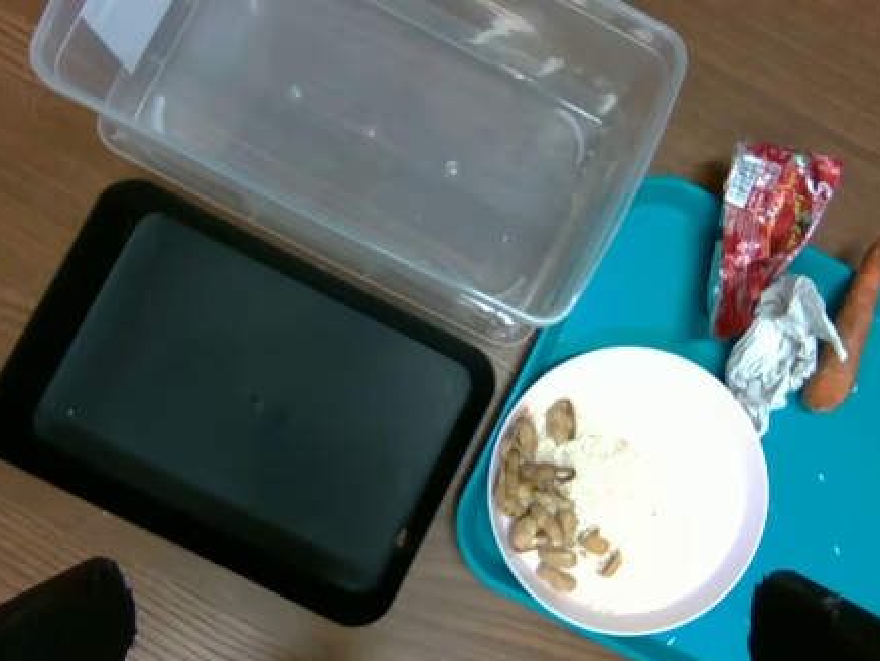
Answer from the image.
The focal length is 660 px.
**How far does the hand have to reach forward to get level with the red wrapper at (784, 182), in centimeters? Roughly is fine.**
Around 36 cm.

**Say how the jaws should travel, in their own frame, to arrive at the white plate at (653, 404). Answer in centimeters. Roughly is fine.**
Right 14 cm; down 15 cm; forward 31 cm.

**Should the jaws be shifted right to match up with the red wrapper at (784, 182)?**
Yes.

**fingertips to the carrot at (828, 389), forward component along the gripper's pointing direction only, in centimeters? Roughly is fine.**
Around 31 cm.

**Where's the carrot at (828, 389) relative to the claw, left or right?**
Right.

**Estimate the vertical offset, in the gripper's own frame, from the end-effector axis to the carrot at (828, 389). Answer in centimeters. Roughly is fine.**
Down 13 cm.

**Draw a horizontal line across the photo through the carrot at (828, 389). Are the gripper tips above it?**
No.

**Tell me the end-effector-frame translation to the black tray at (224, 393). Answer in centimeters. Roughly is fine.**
Left 14 cm; down 13 cm; forward 31 cm.

